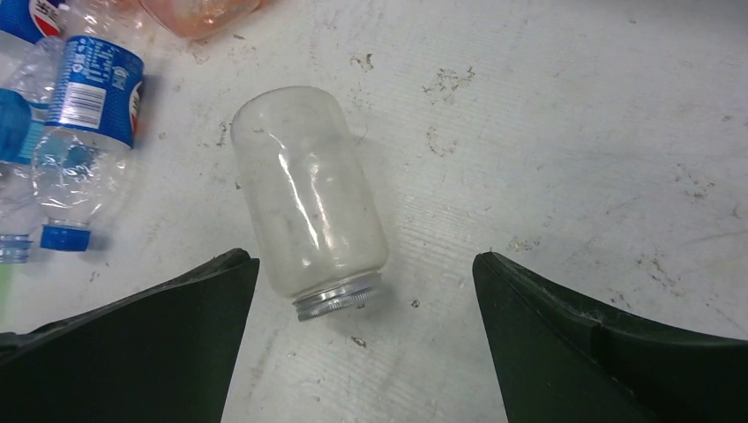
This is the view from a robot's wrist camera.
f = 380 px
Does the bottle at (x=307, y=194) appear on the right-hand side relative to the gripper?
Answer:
No.
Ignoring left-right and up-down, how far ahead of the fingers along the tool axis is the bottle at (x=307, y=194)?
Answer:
Approximately 6.3 centimetres.
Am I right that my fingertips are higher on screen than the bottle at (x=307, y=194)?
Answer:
No.
